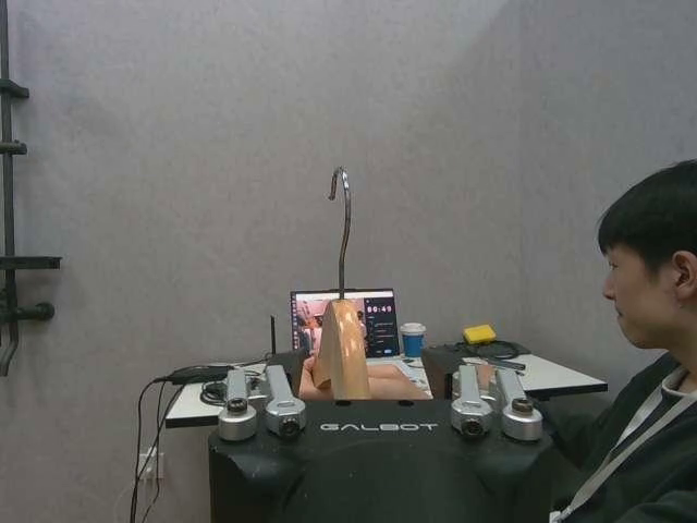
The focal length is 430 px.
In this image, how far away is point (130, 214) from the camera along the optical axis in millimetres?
1447

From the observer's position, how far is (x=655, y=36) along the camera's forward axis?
110.8 centimetres

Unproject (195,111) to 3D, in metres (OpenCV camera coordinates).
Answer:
(-0.518, -0.531, 1.480)

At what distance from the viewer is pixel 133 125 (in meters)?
1.45

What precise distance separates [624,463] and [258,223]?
1245mm

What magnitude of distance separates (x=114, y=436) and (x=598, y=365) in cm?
160.4

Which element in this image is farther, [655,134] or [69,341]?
[69,341]

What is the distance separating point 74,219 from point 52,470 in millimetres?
843

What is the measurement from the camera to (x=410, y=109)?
1.62m

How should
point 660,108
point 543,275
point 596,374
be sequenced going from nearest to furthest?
point 660,108 → point 596,374 → point 543,275

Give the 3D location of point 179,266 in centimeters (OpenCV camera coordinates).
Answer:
(-57.3, 1.0, 147.7)

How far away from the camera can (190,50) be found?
1.47 metres

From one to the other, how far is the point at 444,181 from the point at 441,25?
0.60 meters

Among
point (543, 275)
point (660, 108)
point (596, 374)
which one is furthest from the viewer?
point (543, 275)

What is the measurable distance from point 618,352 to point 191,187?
4.773ft

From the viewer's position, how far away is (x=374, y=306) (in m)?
1.41

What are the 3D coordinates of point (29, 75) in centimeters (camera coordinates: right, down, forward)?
(-103.2, -61.8, 138.7)

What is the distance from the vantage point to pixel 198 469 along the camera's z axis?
58.17 inches

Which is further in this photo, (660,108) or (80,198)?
(80,198)

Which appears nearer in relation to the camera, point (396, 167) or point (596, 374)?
point (596, 374)

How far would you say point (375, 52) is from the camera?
1.59 meters

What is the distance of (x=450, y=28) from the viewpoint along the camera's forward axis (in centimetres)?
164.2

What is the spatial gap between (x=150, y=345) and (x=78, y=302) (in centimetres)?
27.6
